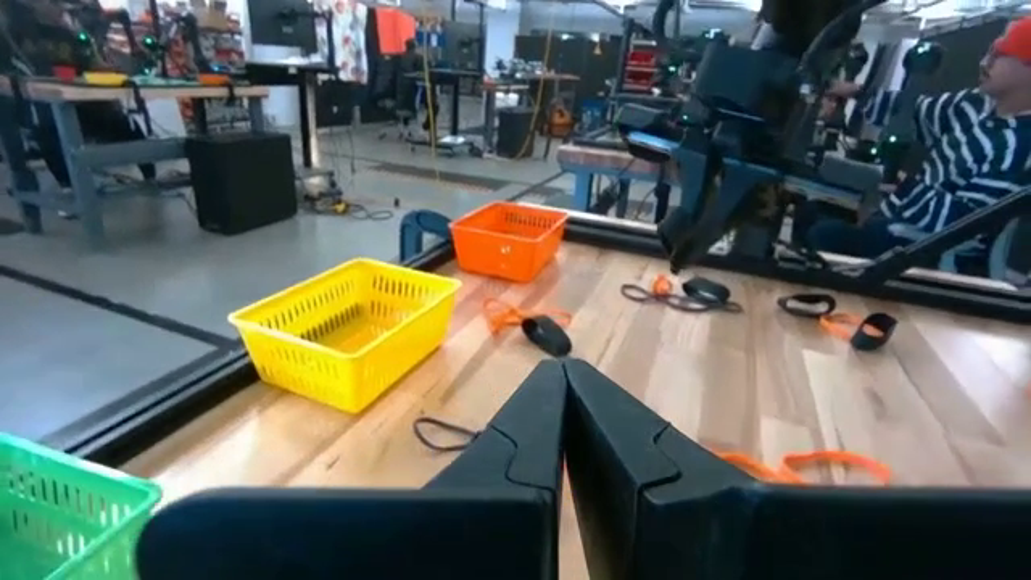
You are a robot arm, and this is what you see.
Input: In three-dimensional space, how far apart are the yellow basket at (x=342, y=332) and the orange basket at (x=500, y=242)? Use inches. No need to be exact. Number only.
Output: 9
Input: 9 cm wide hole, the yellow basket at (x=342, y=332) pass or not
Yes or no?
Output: No
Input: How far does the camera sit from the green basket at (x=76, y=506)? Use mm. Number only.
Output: 232
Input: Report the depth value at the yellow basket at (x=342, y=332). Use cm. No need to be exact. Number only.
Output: 46
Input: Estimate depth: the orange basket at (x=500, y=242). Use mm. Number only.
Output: 610
